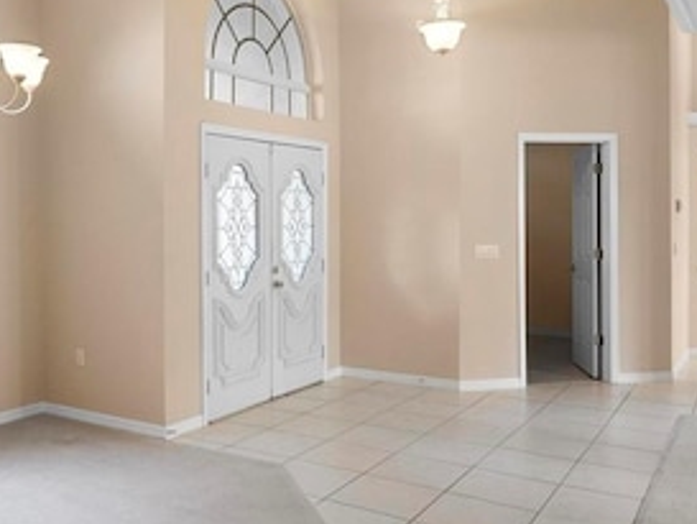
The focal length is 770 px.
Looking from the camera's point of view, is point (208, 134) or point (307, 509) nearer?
point (307, 509)

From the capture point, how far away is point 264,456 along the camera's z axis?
475 centimetres

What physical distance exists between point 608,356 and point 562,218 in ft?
10.5

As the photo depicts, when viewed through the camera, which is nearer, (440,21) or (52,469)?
(52,469)

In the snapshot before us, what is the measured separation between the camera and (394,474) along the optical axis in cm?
450

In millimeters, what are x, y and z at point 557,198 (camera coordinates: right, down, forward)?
(2507, -812, 10035)

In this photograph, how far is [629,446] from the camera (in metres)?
5.25

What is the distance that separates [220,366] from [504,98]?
3.29m

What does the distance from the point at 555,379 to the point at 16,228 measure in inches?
188

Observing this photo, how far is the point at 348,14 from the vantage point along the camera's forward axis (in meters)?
6.99

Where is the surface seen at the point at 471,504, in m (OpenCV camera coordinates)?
(0.58, 1.22, 4.07)

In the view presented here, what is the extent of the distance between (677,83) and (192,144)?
4594mm

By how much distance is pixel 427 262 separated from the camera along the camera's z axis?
6770mm

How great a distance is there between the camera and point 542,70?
677cm

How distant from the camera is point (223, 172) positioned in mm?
5584

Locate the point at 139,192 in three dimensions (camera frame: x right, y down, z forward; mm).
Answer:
(-1427, -470, 5005)

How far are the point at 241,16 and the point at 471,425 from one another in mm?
3510

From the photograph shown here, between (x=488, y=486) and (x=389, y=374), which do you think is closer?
(x=488, y=486)

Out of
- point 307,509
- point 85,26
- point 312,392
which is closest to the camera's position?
point 307,509

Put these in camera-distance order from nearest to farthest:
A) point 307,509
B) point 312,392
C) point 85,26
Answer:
1. point 307,509
2. point 85,26
3. point 312,392

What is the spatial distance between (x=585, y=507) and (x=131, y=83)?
3697mm

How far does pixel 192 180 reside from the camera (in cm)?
521

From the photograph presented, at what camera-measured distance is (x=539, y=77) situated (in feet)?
22.2
